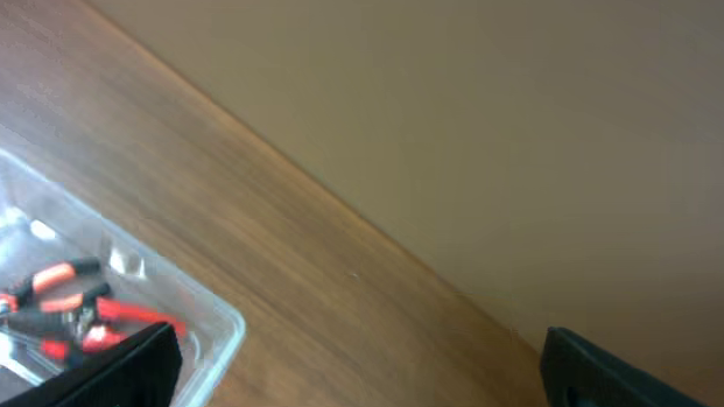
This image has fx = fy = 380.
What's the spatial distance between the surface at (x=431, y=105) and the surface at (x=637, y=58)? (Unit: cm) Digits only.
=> 22.0
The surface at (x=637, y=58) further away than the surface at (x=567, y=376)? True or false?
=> true
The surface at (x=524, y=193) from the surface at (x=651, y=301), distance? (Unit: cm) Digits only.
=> 26.0
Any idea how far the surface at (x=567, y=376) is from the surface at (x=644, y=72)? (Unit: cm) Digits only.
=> 41.9
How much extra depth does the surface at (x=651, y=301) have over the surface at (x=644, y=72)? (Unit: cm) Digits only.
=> 17.6
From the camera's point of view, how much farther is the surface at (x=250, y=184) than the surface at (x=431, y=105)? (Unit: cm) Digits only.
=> 10.7
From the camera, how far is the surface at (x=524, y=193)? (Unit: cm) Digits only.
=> 52.5
